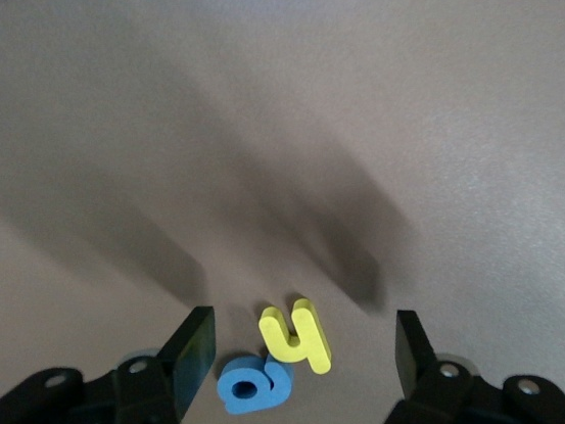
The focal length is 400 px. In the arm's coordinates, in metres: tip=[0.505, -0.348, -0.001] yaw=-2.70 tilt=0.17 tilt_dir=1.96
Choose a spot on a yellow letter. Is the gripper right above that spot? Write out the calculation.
Yellow letter: pixel (287, 347)
Where the gripper would land: (305, 335)
Error right in the image ≈ -0.008 m
Error up in the image ≈ -0.004 m
Image right, in the arm's axes = (cos(yaw), sin(yaw)) = (cos(-2.70), sin(-2.70)) = (-0.904, -0.427)
Image up, in the arm's axes = (-sin(yaw), cos(yaw)) = (0.427, -0.904)
Move = error right · image right + error up · image up = -0.008 · (-0.904, -0.427) + (-0.004) · (0.427, -0.904) = (0.006, 0.007) m
Goal = tip + move = (0.505, -0.348) + (0.006, 0.007) = (0.511, -0.341) m
Length of the move = √(0.006² + 0.007²) = 0.009 m
Lined up (within 0.02 m)? 0.009 < 0.02, so yes
